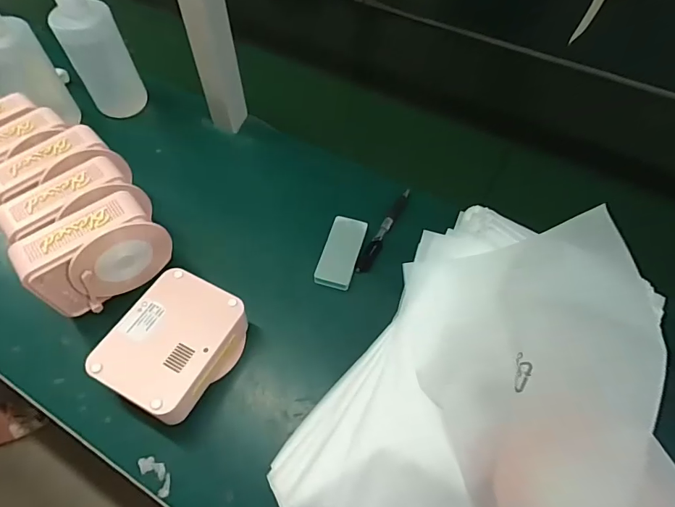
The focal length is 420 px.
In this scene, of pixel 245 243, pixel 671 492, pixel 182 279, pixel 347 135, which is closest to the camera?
pixel 671 492

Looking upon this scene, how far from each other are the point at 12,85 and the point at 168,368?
1.449 ft

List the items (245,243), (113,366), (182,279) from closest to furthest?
(113,366), (182,279), (245,243)

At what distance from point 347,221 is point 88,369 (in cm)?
30.6

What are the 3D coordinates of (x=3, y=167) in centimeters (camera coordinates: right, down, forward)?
(-35.7, -9.2, 45.0)

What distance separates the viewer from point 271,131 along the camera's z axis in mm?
617

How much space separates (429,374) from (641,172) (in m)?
0.38

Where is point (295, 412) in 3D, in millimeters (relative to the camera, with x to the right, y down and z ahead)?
(-41, 157, 416)

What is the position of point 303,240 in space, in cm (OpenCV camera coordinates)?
(-4.9, -1.8, 61.2)

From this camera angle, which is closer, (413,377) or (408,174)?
(413,377)

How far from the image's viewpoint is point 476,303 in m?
0.40

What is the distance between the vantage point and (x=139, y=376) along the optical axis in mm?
377

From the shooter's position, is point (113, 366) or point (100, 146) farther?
point (100, 146)

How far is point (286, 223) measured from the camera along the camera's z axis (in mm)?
618

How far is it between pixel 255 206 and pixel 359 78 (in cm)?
36.4

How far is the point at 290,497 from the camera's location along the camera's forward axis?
354 mm

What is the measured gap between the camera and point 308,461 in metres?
0.37

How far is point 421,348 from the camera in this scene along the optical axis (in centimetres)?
39.5

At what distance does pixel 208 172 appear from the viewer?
0.62 m

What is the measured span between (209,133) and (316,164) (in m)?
0.17

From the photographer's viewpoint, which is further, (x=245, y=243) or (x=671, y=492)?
(x=245, y=243)

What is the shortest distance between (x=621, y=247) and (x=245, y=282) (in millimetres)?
466

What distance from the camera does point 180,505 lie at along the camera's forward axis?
374 millimetres
